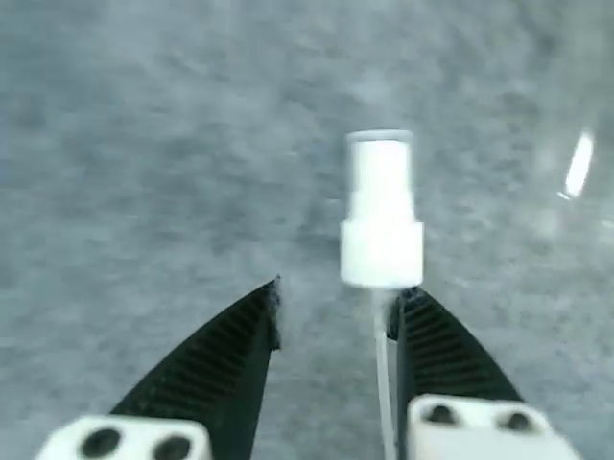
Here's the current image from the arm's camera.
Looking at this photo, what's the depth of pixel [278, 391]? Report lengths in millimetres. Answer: 157 mm
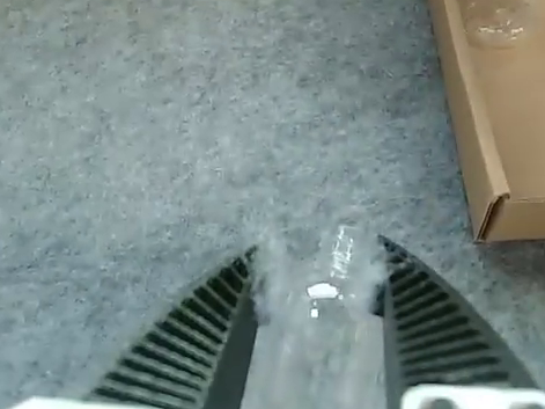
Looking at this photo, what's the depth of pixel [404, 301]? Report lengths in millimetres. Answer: 108 mm
